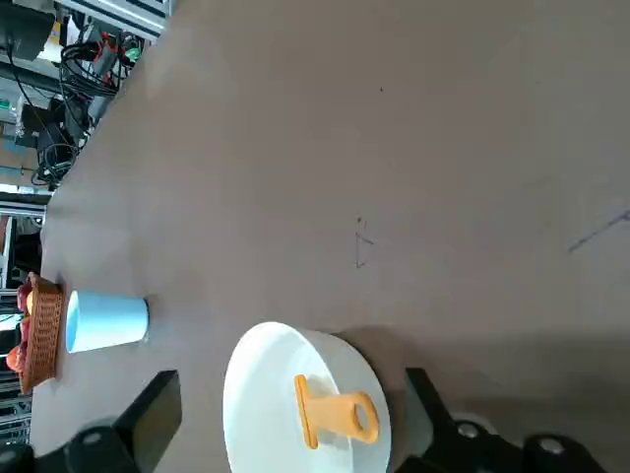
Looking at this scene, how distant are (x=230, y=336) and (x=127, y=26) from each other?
458 millimetres

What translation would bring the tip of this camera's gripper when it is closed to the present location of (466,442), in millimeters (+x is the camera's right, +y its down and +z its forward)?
(44, -6, -65)

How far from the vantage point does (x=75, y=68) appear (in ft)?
2.66

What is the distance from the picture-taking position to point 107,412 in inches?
24.12

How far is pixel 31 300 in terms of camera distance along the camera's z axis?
37.52 inches

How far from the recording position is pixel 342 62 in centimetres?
26.6

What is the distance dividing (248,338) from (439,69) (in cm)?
19.4

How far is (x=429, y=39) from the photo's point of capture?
21.3 centimetres

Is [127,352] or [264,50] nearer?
[264,50]

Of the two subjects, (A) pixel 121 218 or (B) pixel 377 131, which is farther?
(A) pixel 121 218

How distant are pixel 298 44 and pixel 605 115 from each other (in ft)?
0.75

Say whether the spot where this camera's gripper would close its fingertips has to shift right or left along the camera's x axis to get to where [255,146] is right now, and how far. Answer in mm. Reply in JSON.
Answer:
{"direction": "left", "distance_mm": 46}

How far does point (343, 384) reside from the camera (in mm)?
186

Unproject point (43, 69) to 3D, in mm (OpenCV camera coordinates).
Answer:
(-808, -500, 1122)

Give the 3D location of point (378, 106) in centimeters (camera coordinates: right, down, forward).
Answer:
(3.9, -8.2, 23.7)

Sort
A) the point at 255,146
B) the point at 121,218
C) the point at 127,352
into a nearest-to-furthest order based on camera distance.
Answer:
the point at 255,146
the point at 127,352
the point at 121,218

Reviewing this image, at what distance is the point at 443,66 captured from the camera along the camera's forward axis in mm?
205

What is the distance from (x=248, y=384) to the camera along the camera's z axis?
25.8 cm

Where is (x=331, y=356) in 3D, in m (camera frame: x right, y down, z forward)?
(0.008, 0.062, 0.199)

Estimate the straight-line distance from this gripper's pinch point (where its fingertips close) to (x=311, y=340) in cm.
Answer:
4.8

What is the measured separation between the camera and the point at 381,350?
0.22 m

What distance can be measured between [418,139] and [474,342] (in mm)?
111

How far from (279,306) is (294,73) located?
0.19 m

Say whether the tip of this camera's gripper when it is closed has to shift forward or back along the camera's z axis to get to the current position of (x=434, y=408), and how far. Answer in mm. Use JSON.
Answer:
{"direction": "back", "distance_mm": 48}

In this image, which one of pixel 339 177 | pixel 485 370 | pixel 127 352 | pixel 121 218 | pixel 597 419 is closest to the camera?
pixel 597 419

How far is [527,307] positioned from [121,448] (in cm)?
15.8

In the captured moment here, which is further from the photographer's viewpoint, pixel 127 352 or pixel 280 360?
pixel 127 352
